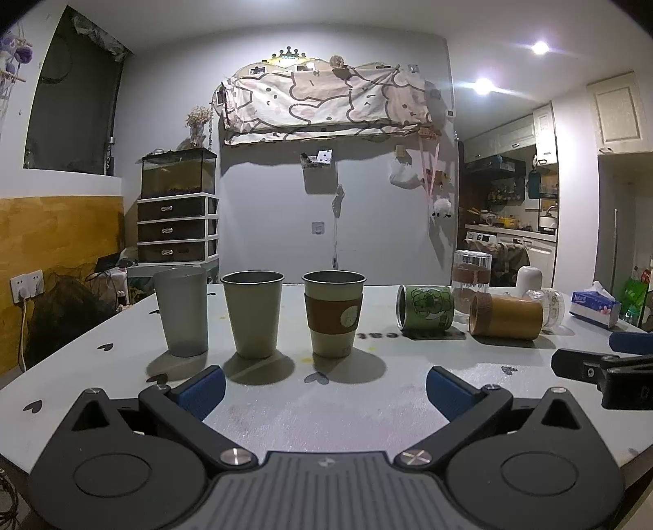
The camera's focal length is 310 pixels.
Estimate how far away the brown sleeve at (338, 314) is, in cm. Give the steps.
Physical size: about 6.5 cm
Opposite edges: (306, 314), (359, 315)
Size in the image = sqrt((359 - 306)^2 + (315 - 314)^2) = 53 px
Distance = focal length * physical size / size in the image = 310 * 6.5 / 53 = 38.0 cm
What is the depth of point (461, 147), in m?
3.076
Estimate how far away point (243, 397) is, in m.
0.294
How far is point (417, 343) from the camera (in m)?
0.431
